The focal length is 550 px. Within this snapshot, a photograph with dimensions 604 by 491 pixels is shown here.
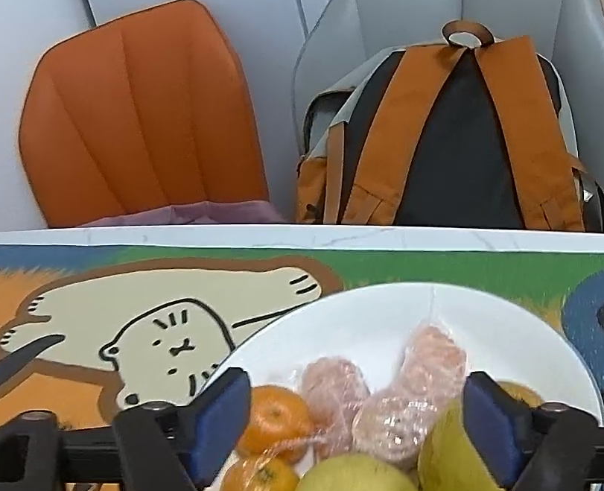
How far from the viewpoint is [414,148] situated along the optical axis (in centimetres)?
63.4

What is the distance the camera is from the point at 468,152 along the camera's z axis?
60.9 cm

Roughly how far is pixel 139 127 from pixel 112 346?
736mm

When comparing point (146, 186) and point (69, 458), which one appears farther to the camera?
point (146, 186)

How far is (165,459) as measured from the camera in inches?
3.11

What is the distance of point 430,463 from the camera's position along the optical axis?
0.646 ft

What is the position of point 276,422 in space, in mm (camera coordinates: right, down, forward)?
(-14, 87, 266)

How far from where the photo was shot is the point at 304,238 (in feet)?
1.550

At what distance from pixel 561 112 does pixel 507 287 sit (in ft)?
1.097

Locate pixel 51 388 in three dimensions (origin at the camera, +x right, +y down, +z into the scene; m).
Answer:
(-0.196, 0.109, 0.390)

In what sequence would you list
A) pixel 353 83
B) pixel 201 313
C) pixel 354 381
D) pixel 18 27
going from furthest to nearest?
pixel 18 27, pixel 353 83, pixel 201 313, pixel 354 381

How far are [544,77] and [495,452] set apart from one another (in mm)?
597

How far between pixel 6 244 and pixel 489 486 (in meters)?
0.643

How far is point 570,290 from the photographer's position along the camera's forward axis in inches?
13.31

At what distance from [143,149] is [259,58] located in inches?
11.47

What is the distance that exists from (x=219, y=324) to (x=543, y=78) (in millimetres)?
454

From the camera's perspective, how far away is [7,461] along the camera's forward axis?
0.080 meters

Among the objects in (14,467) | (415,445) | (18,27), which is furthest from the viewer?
(18,27)

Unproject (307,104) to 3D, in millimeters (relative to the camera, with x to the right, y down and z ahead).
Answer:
(7, -204, 791)

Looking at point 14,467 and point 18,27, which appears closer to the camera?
point 14,467

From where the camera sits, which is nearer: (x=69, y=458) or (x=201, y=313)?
(x=69, y=458)

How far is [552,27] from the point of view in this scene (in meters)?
0.616

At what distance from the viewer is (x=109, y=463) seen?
0.088m
